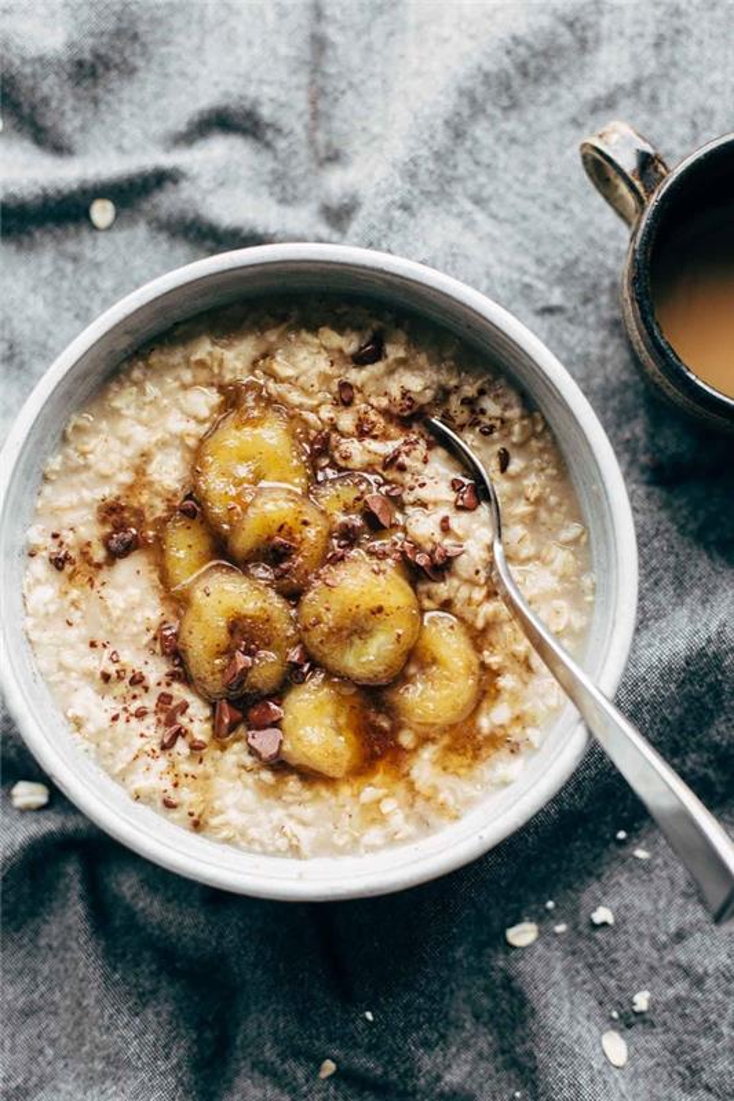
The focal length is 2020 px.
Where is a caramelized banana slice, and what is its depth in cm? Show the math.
Pixel: (245, 461)
Edges: (204, 509), (287, 414)
Apparent size = √((287 - 204)² + (509 - 414)²) = 126 px
Physical size ≈ 3.1 cm
Depth = focal length × physical size / apparent size = 2020 × 3.1 / 126 = 49.7 cm
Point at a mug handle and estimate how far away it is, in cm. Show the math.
Pixel: (623, 168)
Edges: (603, 127), (642, 209)
Apparent size = √((642 - 603)² + (209 - 127)²) = 91 px
Physical size ≈ 2.3 cm
Depth = focal length × physical size / apparent size = 2020 × 2.3 / 91 = 51.1 cm
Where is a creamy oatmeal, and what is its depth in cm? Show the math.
Pixel: (302, 578)
Edges: (149, 347), (459, 814)
Apparent size = √((459 - 149)² + (814 - 347)²) = 561 px
Physical size ≈ 13.8 cm
Depth = focal length × physical size / apparent size = 2020 × 13.8 / 561 = 49.7 cm
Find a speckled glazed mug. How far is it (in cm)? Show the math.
Pixel: (650, 230)
Edges: (625, 123), (689, 412)
Apparent size = √((689 - 625)² + (412 - 123)²) = 296 px
Physical size ≈ 7.4 cm
Depth = focal length × physical size / apparent size = 2020 × 7.4 / 296 = 50.5 cm
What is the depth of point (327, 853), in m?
0.50
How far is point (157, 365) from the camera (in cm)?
50.9
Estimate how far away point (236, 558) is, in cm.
49.5
